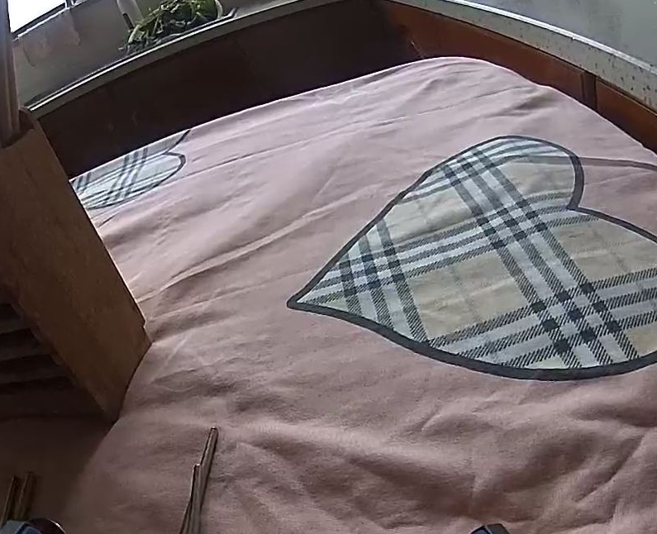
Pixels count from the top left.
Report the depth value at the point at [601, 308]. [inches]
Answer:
7.7
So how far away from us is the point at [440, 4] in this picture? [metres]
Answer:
0.710
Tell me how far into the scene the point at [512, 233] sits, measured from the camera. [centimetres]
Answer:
25.3
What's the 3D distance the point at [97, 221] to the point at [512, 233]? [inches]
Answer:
13.8
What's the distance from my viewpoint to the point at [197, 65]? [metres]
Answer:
1.231
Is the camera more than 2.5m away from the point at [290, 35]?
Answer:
no
